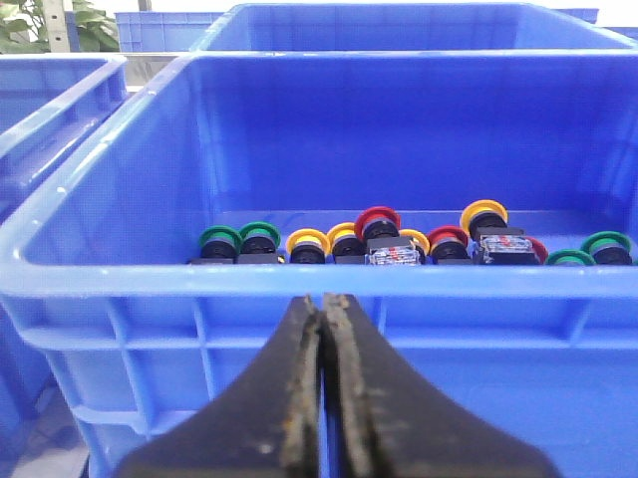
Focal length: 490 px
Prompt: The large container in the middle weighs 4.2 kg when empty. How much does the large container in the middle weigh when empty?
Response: The large container weighs 4.2 kg when empty.

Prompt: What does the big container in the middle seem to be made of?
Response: Plastic

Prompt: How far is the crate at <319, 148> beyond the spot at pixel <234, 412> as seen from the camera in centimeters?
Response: 40.1 cm.

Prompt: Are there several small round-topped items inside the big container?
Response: Yes, there are several small round-topped items inside it.

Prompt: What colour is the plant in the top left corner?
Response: Green

